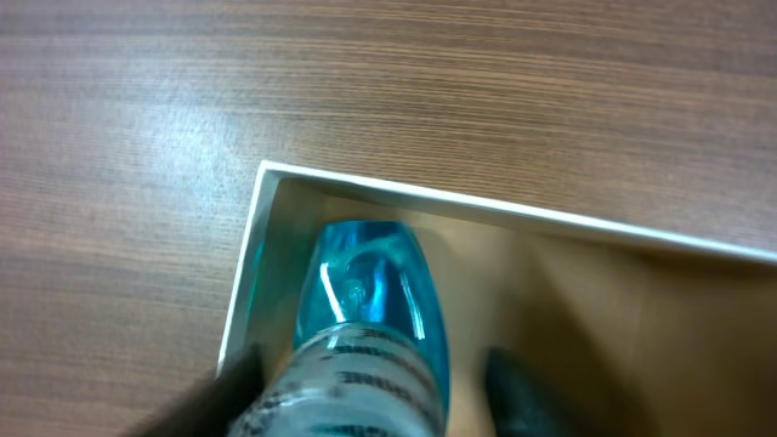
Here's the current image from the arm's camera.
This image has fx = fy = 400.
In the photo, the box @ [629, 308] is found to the right of the gripper.
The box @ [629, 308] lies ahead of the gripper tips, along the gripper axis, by 4.1 in.
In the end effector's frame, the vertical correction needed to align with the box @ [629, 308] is 2.5 in down.
